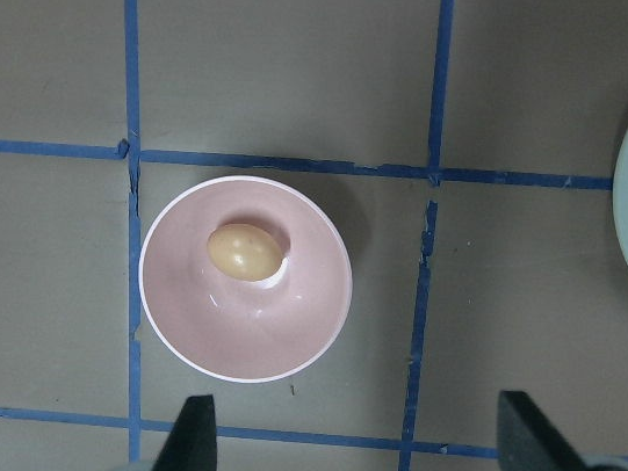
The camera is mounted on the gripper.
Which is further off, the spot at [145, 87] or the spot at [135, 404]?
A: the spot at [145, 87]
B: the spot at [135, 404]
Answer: B
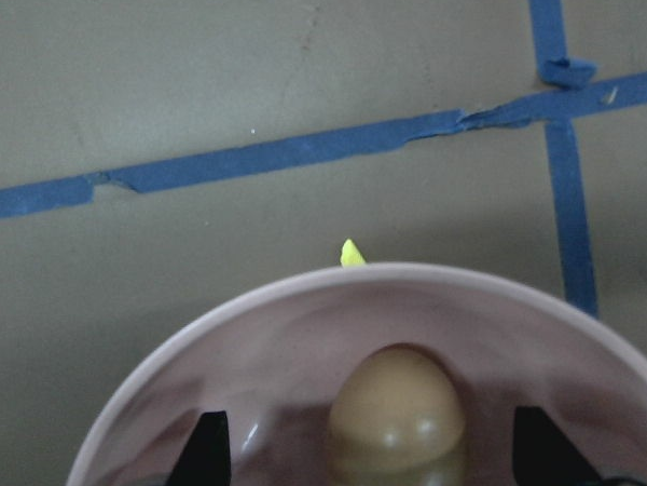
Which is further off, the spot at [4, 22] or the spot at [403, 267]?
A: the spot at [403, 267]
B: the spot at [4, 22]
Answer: B
